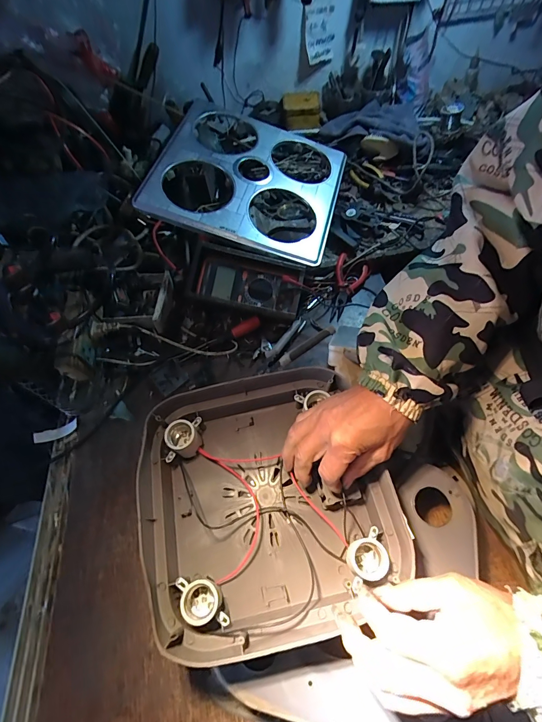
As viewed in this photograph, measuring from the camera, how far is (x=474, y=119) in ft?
3.115

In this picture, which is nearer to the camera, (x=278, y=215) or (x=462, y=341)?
(x=462, y=341)

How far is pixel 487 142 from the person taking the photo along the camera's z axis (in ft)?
1.163

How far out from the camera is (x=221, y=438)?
457 mm

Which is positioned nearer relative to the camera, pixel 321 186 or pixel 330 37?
pixel 321 186

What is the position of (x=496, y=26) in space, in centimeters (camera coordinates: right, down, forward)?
(61.0, -90.2, 94.7)

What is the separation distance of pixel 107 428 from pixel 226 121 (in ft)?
2.568

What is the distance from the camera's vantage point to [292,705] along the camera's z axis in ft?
1.093

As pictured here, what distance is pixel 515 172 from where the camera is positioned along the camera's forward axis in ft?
1.012

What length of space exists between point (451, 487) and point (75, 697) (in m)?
0.490

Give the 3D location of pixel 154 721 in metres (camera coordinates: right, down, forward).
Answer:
(-0.125, 0.387, 0.376)

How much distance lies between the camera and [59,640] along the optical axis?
423 millimetres

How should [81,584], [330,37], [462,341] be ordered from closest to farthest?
[462,341], [81,584], [330,37]

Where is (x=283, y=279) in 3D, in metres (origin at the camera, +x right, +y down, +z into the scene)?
(0.023, -0.148, 0.637)

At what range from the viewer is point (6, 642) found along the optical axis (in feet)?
3.303

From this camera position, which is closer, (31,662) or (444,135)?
(31,662)

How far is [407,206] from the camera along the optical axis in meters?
0.817

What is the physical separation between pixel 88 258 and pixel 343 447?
39.1 centimetres

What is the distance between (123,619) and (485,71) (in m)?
1.523

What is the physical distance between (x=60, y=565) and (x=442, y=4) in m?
1.424

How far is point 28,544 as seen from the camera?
4.209 ft

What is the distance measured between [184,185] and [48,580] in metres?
0.747

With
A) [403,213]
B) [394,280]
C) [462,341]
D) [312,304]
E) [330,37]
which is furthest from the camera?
[330,37]
